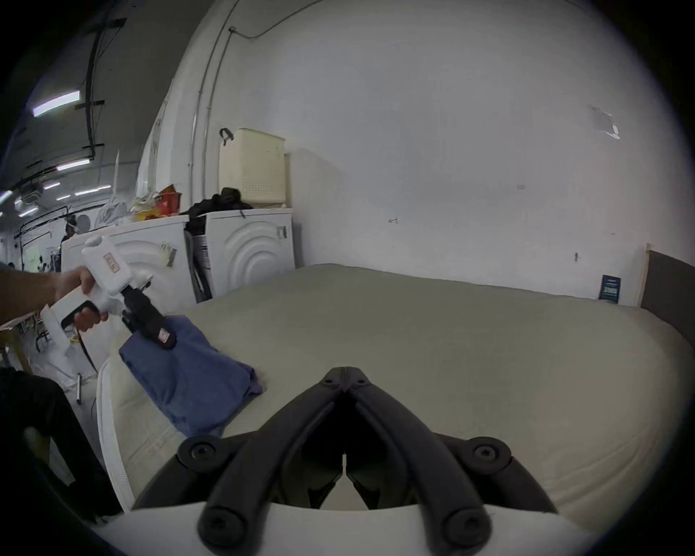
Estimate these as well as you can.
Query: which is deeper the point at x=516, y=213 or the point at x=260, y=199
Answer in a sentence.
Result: Measured from the camera, the farther of the point at x=516, y=213 and the point at x=260, y=199 is the point at x=260, y=199.
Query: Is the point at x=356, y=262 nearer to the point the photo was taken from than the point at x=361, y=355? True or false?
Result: False.
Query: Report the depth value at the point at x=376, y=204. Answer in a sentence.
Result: Relative to the camera, the point at x=376, y=204 sits at a depth of 1.034 m.
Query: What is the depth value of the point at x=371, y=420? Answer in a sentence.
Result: The range from the camera to the point at x=371, y=420 is 0.064 m.
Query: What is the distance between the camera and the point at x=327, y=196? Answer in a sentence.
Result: Relative to the camera, the point at x=327, y=196 sits at a depth of 1.169 m.
